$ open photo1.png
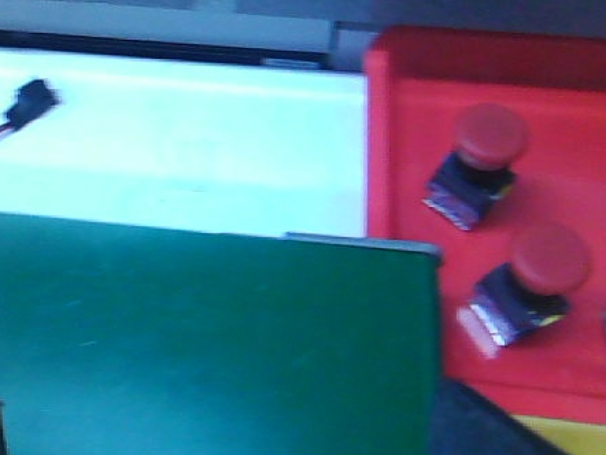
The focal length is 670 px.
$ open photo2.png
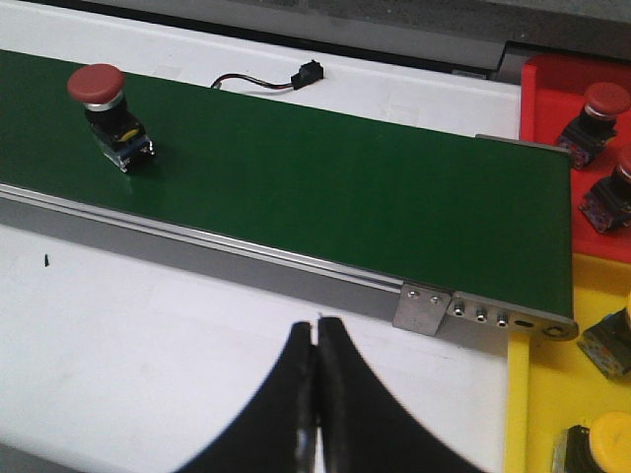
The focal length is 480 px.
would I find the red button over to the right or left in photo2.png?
left
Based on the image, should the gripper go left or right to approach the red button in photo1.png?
right
